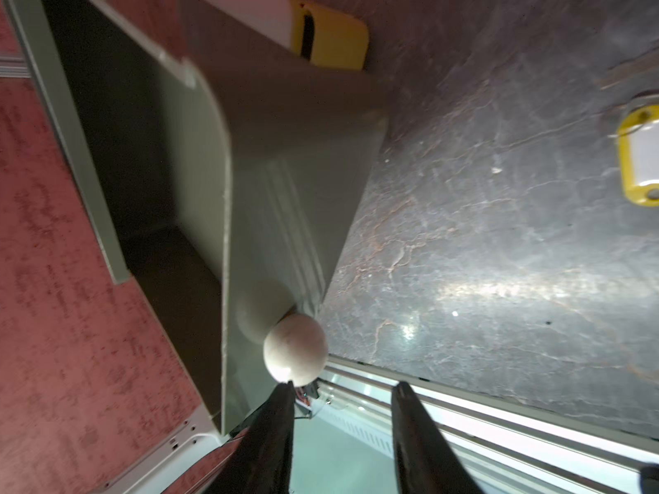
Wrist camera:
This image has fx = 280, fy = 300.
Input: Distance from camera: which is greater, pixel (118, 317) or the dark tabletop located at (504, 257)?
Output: pixel (118, 317)
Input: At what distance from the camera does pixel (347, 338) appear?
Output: around 40.0 centimeters
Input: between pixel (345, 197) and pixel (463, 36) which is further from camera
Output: pixel (463, 36)
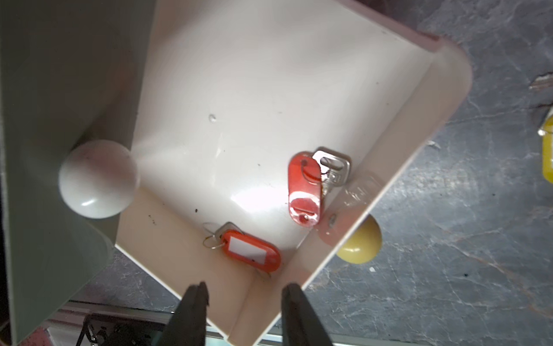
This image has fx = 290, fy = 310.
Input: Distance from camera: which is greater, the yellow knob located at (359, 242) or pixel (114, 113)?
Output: the yellow knob located at (359, 242)
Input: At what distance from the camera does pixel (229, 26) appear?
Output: around 17.1 centimeters
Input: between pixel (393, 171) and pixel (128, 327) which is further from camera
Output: pixel (128, 327)
